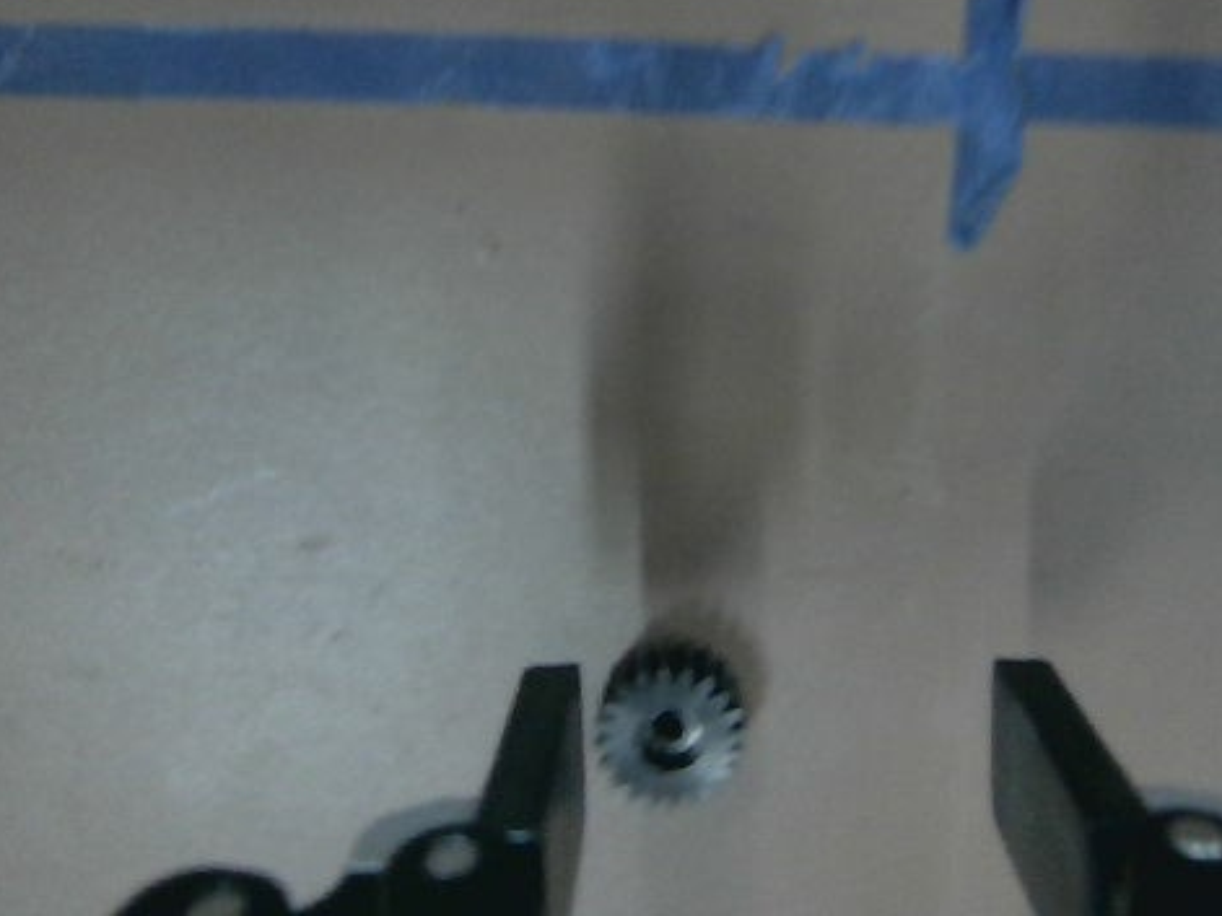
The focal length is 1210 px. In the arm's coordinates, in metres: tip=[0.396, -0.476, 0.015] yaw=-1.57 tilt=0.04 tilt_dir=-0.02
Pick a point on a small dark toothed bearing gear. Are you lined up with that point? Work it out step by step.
Small dark toothed bearing gear: pixel (670, 720)
Where the gripper would land: (773, 663)
Offset right in the picture ≈ -0.015 m
Offset up in the picture ≈ -0.006 m
Picture right, in the arm's axes = (cos(yaw), sin(yaw)) = (cos(-1.57), sin(-1.57)) = (0.001, -1.000)
Picture up, in the arm's axes = (-sin(yaw), cos(yaw)) = (1.000, 0.001)
Move = offset right × picture right + offset up × picture up = -0.015 × (0.001, -1.000) + (-0.006) × (1.000, 0.001) = (-0.006, 0.015) m
Target = tip + move = (0.396, -0.476) + (-0.006, 0.015) = (0.390, -0.461) m
Distance to move = √((-0.006)² + 0.015²) = 0.016 m
Lined up (within 0.02 m)? 0.016 < 0.02, so yes
